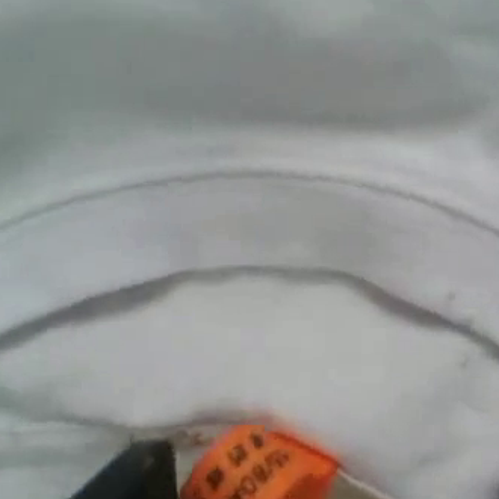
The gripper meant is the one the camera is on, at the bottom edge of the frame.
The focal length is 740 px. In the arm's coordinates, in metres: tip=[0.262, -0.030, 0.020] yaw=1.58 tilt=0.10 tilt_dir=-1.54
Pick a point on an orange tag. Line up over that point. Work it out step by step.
Orange tag: at (254, 495)
Where the gripper would land: (358, 407)
Gap right in the picture ≈ -0.017 m
Gap up in the picture ≈ -0.011 m
Picture right, in the arm's axes = (cos(yaw), sin(yaw)) = (cos(1.58), sin(1.58)) = (-0.009, 1.000)
Picture up, in the arm's axes = (-sin(yaw), cos(yaw)) = (-1.000, -0.009)
Move = gap right × picture right + gap up × picture up = -0.017 × (-0.009, 1.000) + (-0.011) × (-1.000, -0.009) = (0.011, -0.017) m
New position = tip + move = (0.262, -0.030) + (0.011, -0.017) = (0.273, -0.047) m
Length of the move = √(0.011² + (-0.017)²) = 0.02025 m
Lined up before moving (within 0.02 m)? 0.02025 ≥ 0.02, so no
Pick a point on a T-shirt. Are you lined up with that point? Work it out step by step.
T-shirt: at (419, 215)
Where the gripper would land: (358, 407)
Gap right in the picture ≈ 0.010 m
Gap up in the picture ≈ 0.037 m
Picture right, in the arm's axes = (cos(yaw), sin(yaw)) = (cos(1.58), sin(1.58)) = (-0.009, 1.000)
Picture up, in the arm's axes = (-sin(yaw), cos(yaw)) = (-1.000, -0.009)
Move = gap right × picture right + gap up × picture up = 0.010 × (-0.009, 1.000) + 0.037 × (-1.000, -0.009) = (-0.037, 0.010) m
New position = tip + move = (0.262, -0.030) + (-0.037, 0.010) = (0.225, -0.020) m
Length of the move = √((-0.037)² + 0.010²) = 0.038 m
Lined up (within 0.02 m)? 0.038 ≥ 0.02, so no
